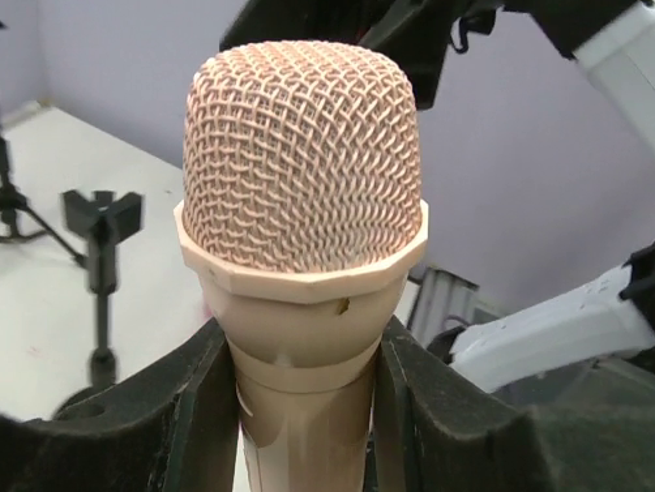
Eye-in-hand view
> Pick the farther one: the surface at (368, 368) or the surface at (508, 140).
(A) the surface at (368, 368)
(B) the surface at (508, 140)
B
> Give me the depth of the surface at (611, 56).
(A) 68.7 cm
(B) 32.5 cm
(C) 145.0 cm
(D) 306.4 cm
B
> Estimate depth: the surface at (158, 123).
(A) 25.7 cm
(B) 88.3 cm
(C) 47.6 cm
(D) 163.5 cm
B
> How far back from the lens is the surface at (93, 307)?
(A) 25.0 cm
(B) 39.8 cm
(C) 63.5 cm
C
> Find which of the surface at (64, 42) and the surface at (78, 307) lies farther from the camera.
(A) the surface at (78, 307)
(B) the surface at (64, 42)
B
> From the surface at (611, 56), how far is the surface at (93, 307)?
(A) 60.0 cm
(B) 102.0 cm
A
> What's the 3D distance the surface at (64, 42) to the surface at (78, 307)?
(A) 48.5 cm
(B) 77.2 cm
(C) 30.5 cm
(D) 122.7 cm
A
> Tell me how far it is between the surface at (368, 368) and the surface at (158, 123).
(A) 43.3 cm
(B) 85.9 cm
B
